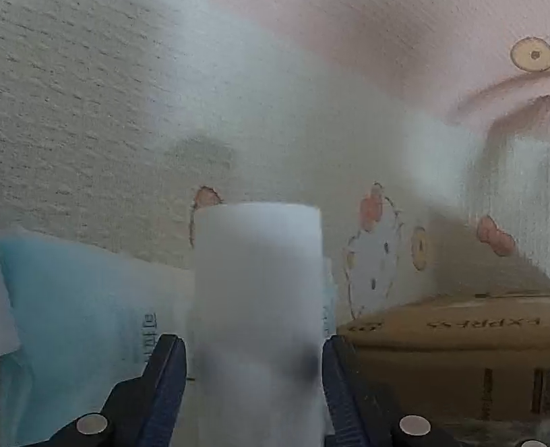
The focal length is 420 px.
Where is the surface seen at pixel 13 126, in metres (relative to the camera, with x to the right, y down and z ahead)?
(-0.096, -0.037, 0.128)

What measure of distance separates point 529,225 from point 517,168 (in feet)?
0.250

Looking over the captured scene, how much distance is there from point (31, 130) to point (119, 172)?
0.044 meters

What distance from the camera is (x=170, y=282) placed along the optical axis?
18.2 centimetres

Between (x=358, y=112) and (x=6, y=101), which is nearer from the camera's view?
(x=6, y=101)

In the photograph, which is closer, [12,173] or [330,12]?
[12,173]

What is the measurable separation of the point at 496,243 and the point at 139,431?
52.6 cm

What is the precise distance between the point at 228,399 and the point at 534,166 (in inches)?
20.01

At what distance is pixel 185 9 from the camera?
201 millimetres

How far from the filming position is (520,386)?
0.693 feet

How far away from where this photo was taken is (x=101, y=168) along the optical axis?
0.161 meters

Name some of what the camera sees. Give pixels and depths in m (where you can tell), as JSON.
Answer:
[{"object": "white paper roll", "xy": [255, 331]}, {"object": "pale blue packet", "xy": [67, 311]}, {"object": "brown cardboard box", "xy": [479, 352], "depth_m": 0.233}]

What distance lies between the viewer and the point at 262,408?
118 mm

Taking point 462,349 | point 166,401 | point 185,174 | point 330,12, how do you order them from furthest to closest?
point 330,12 > point 462,349 > point 185,174 > point 166,401

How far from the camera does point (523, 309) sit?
28.8cm

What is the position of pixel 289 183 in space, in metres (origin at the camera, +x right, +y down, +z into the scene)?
(0.010, -0.026, 0.273)

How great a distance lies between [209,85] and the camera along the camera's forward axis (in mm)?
217

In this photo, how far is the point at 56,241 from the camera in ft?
0.464
